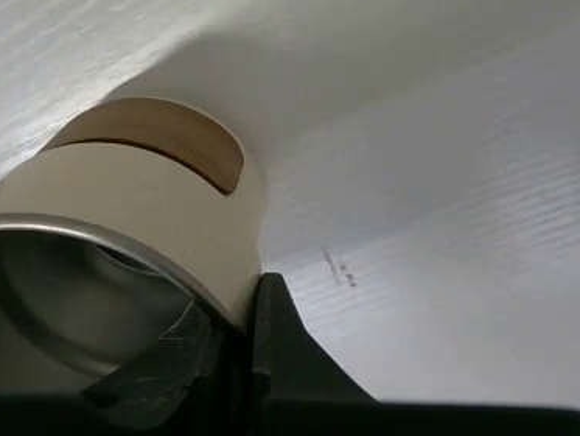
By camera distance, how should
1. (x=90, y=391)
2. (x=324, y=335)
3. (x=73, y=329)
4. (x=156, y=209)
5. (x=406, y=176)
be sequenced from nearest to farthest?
(x=90, y=391) < (x=156, y=209) < (x=73, y=329) < (x=406, y=176) < (x=324, y=335)

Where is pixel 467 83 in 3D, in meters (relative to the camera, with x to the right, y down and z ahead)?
(0.048, -0.037, 0.167)

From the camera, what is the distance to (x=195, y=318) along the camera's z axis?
10.9 centimetres

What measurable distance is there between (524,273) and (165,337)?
0.13 meters

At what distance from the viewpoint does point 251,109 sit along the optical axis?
0.575 feet

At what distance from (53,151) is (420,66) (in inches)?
3.86

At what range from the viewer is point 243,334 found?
0.348 feet

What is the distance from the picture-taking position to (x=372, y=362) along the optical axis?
21.0cm

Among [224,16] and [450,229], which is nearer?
[224,16]

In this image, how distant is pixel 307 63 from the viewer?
6.63 inches

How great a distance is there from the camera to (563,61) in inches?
6.39

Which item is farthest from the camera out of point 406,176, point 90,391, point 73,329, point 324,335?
point 324,335

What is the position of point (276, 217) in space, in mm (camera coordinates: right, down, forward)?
(-4, 0, 189)

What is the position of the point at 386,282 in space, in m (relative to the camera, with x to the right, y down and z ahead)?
(0.031, 0.020, 0.196)

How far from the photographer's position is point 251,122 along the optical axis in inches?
6.97

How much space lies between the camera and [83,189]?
0.11m

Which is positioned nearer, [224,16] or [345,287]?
[224,16]

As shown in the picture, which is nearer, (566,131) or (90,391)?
(90,391)

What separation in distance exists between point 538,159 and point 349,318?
7.7 cm

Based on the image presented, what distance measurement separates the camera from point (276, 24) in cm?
16.4

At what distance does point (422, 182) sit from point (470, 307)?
0.05 meters

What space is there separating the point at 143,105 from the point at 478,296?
11.8 centimetres

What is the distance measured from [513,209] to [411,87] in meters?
0.05
